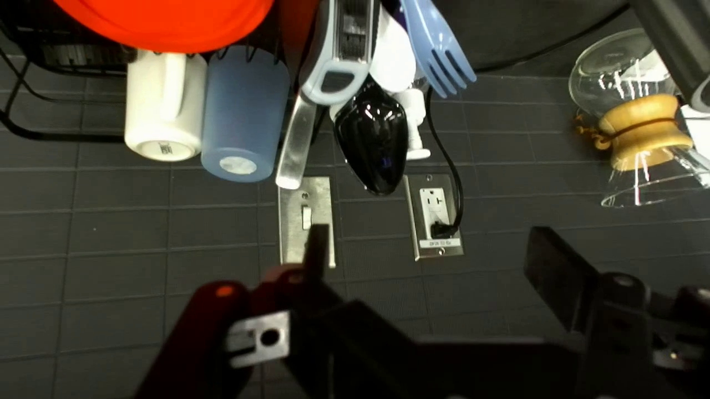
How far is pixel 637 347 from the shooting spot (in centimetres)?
8.5

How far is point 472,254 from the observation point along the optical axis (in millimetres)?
499

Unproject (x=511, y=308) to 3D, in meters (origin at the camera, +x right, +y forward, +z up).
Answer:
(0.186, 0.488, -0.130)

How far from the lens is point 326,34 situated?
216 mm

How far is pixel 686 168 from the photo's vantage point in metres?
0.525

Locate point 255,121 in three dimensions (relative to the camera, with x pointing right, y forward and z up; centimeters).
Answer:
(-9.9, 40.3, 7.8)

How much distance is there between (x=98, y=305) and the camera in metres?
0.408

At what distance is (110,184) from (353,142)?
1.016ft

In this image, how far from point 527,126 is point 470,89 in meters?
0.096

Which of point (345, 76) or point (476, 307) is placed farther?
point (476, 307)

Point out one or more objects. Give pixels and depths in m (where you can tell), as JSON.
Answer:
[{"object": "outlet", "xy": [434, 210], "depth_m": 0.501}, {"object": "white mug", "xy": [165, 111], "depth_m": 0.383}, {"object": "black spoon", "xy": [372, 144], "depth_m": 0.285}, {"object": "blue cup", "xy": [243, 117], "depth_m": 0.399}, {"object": "pale blue fork", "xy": [438, 47], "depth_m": 0.220}, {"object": "light switch", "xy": [306, 219]}]

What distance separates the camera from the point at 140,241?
433mm

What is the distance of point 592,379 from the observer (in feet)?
0.239

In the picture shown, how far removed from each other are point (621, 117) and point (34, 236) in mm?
686

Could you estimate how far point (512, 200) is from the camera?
1.740ft

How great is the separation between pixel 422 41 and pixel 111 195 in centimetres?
38.0

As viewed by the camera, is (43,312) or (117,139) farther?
(117,139)

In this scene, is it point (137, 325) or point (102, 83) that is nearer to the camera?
point (137, 325)
